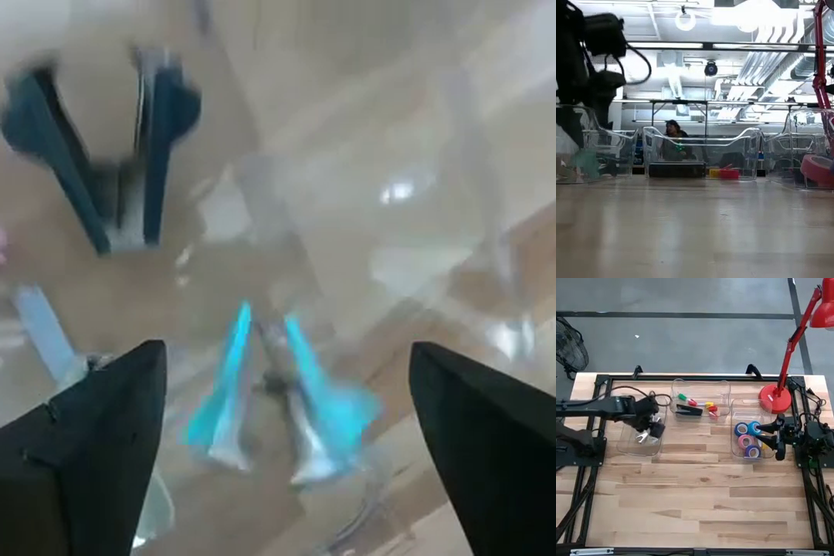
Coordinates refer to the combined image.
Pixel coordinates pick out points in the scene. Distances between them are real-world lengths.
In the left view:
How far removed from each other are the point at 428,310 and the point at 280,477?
0.08m

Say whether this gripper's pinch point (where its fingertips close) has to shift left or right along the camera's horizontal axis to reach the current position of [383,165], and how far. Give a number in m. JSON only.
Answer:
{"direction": "right", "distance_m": 0.035}

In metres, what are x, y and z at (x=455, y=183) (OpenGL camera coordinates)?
(0.065, 0.035, -0.190)

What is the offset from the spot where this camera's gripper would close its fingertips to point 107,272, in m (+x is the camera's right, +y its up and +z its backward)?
(-0.056, 0.022, -0.045)

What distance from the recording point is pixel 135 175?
14.3cm

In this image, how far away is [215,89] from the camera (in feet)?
0.52

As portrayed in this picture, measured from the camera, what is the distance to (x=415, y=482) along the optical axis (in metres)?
0.21

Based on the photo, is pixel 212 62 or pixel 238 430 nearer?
pixel 212 62

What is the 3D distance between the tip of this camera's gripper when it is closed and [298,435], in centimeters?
8.5

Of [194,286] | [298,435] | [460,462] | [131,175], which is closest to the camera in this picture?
[460,462]

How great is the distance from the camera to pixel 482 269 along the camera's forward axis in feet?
0.66

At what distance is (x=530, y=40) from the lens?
7.48 inches

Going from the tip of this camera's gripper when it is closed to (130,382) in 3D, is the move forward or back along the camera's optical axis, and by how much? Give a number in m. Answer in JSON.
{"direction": "back", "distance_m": 0.030}

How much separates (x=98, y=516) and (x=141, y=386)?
0.02 m

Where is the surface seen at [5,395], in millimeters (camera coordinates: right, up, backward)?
(-85, -37, -149)

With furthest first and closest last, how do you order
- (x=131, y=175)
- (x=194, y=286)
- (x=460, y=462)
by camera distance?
(x=194, y=286), (x=131, y=175), (x=460, y=462)

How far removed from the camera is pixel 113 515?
73 millimetres

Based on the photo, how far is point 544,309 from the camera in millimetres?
212

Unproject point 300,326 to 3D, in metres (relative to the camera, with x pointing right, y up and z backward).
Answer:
(0.008, -0.017, -0.179)

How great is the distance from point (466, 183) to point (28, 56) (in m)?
0.15

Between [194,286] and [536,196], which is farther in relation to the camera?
[536,196]

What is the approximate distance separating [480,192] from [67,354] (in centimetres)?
15.8

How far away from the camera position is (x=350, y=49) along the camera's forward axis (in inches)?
6.65

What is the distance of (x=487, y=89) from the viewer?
0.19 metres

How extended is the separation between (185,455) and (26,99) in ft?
0.40

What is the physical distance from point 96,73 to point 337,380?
0.432 ft

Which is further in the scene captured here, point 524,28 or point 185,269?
point 524,28
